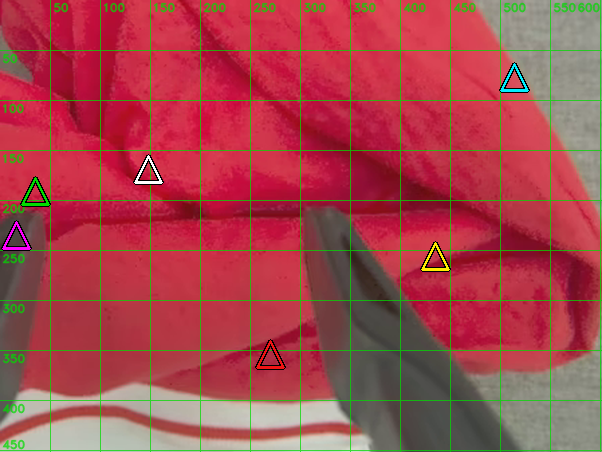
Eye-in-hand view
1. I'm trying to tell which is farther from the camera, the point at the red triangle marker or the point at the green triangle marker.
The point at the red triangle marker.
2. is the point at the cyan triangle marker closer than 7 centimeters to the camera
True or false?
False.
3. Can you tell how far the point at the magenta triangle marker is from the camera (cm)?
Around 9.0 centimeters.
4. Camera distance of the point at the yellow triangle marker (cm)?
Around 15.2 centimeters.
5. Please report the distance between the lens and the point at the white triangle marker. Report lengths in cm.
Around 13.4 centimeters.
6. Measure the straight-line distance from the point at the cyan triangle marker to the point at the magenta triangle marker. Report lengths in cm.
Around 10.9 centimeters.
